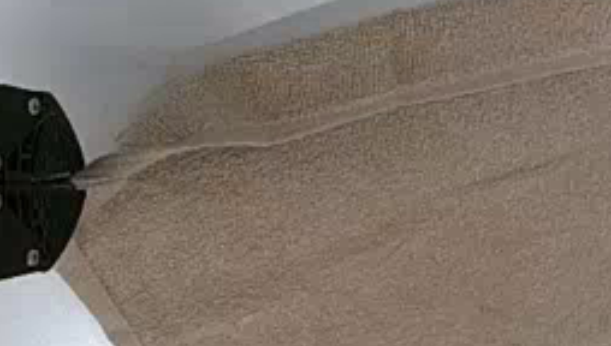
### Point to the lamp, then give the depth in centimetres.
This image doesn't seem to have a lamp in it.

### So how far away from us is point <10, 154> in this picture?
15.2cm.

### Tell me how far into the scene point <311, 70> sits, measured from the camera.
24.4cm.

